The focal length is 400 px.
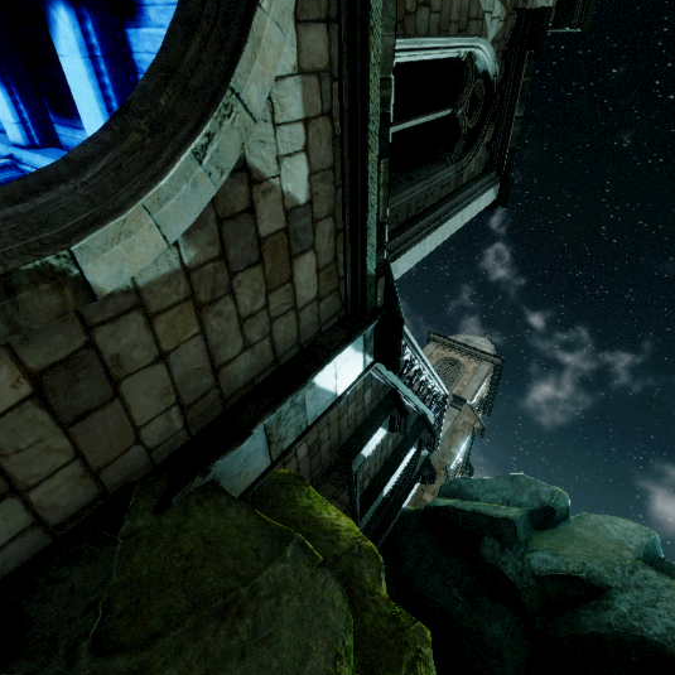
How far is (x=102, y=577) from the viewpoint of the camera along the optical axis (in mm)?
2426

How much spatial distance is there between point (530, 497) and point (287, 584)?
11963 mm

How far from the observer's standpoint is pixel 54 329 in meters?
2.23

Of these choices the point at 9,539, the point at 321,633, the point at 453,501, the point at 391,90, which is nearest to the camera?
the point at 9,539

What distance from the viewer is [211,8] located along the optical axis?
2326mm

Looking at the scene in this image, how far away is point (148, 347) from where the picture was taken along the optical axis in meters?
2.72

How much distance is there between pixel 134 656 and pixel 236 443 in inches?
54.2

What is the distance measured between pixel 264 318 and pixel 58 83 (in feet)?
21.4

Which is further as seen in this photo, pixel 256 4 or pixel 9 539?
pixel 9 539

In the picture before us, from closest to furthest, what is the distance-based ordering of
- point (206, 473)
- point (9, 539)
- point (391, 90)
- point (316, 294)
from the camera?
point (9, 539) < point (206, 473) < point (391, 90) < point (316, 294)

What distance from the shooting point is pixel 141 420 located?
9.50 feet

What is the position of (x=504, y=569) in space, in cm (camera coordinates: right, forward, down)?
(467, 1122, 648)

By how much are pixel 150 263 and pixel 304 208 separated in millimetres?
1461

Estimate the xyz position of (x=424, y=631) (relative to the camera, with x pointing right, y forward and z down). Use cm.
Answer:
(73, 338, 242)

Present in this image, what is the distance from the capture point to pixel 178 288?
8.98 feet

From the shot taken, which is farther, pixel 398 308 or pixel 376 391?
pixel 376 391

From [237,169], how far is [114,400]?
5.65ft

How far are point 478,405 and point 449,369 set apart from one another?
349 centimetres

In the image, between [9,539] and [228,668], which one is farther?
[9,539]

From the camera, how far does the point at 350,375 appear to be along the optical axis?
14.9 feet

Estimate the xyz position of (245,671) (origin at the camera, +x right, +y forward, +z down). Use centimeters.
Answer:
(-50, 233, 184)

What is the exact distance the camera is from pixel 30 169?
7291 mm

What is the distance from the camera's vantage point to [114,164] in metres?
2.23
